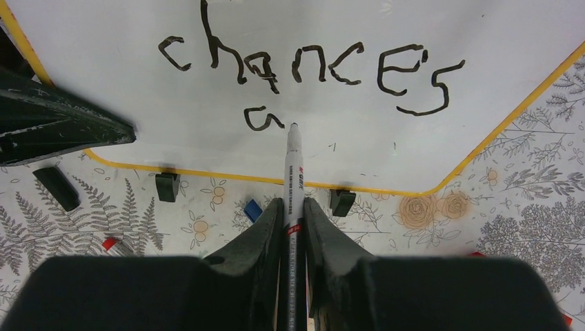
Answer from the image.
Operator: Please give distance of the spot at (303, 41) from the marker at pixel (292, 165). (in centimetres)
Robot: ~6.5 cm
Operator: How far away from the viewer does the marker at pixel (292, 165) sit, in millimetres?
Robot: Approximately 156 mm.
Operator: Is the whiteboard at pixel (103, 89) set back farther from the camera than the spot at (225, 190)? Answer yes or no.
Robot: No
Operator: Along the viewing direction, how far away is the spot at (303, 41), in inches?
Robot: It's about 6.1 in away.
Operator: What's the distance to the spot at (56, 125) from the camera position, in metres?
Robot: About 0.176 m from the camera.
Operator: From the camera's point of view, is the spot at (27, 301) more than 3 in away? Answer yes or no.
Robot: No
